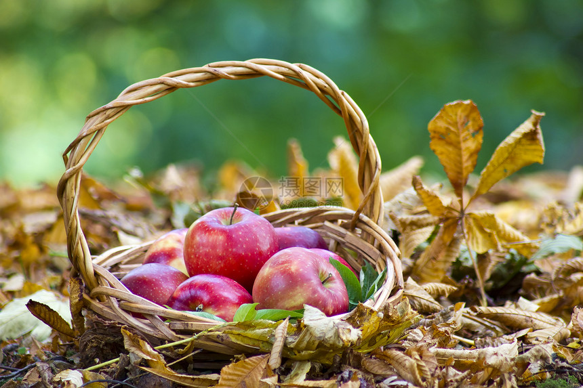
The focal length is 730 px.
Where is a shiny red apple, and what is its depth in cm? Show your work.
Position in the image: (300, 283)
Edges: (257, 276), (347, 291)
Size in pixels = √((347 − 257)² + (291 − 276)²) = 91 px
Actual size ≈ 7.1 cm
Distance from the camera = focal length × actual size / size in pixels = 730 × 7.1 / 91 = 57.0 cm
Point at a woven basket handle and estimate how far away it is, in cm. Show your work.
Position in the image: (195, 80)
Edges: (65, 164), (358, 108)
Size in pixels = √((358 − 65)² + (164 − 108)²) = 298 px
Actual size ≈ 24.7 cm
Distance from the camera = focal length × actual size / size in pixels = 730 × 24.7 / 298 = 60.5 cm
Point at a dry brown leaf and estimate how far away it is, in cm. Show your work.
Position in the image: (457, 140)
Edges: (457, 101), (457, 196)
Size in pixels = 196 − 101 = 95 px
Actual size ≈ 8.7 cm
Distance from the camera = focal length × actual size / size in pixels = 730 × 8.7 / 95 = 66.9 cm
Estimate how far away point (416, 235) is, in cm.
70.2
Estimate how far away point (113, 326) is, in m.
0.562
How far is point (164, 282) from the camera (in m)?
0.609
